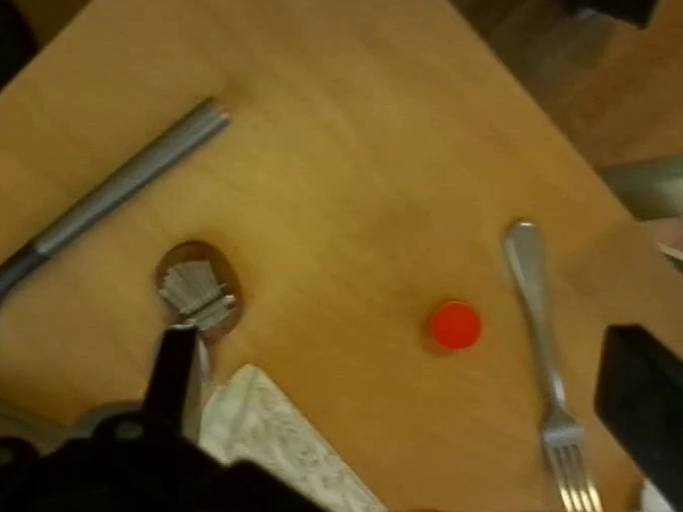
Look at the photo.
What is the distance between the camera and point (62, 6) in cm?
123.6 centimeters
The fork at (543, 360) — depth in cm?
50.8 centimeters
How far is the red disc at (455, 325) from where the picture was taken in cm?
50.5 centimeters
